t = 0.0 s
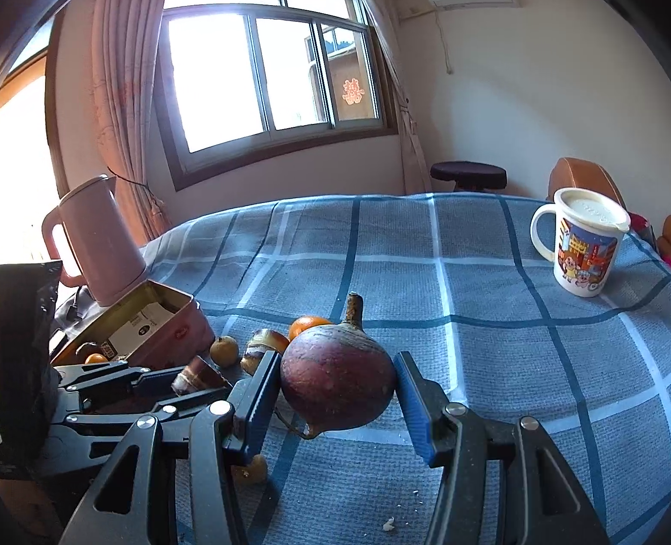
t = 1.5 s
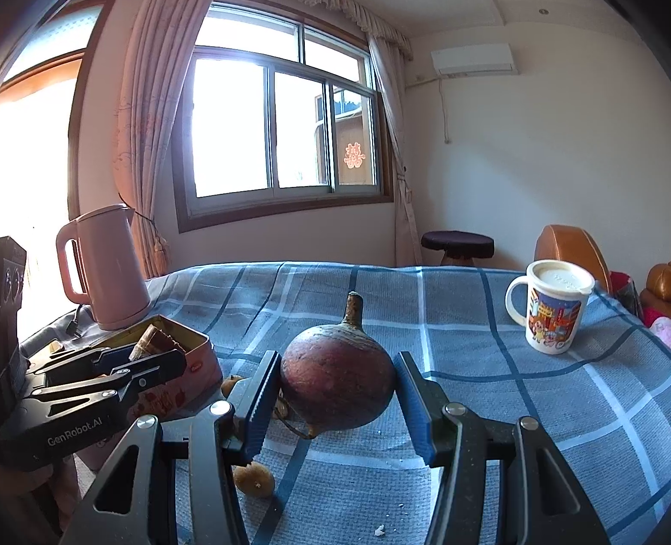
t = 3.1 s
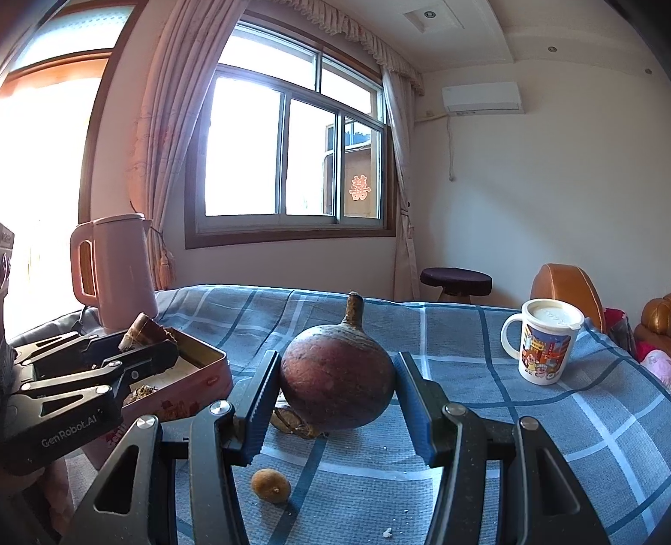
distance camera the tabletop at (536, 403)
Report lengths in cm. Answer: 21.5 cm
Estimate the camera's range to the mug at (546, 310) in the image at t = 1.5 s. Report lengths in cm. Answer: 22.6 cm
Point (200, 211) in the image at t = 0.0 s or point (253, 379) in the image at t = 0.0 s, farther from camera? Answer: point (200, 211) in the image at t = 0.0 s
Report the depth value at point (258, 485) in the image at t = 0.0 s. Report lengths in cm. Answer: 11.2 cm
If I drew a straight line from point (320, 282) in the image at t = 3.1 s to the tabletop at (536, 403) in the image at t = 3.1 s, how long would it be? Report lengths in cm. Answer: 161.2 cm
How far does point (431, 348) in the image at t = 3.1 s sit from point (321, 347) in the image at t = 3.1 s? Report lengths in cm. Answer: 30.8 cm
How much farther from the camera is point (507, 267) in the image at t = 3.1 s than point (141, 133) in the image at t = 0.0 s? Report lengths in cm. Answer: 125.2 cm
